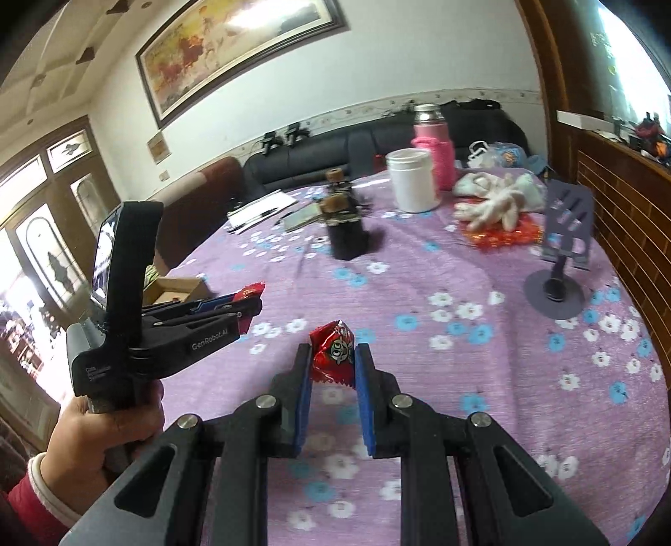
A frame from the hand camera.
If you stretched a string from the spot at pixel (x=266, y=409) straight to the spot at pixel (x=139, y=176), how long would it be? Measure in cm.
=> about 335.0 centimeters
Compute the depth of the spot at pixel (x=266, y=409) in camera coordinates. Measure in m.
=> about 0.072 meters
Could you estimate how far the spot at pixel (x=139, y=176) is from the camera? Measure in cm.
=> about 223.7 centimeters
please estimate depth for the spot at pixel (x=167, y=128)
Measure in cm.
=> about 179.1 centimeters
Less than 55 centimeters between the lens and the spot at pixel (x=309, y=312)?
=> yes
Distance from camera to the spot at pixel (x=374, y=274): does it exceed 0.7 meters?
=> no
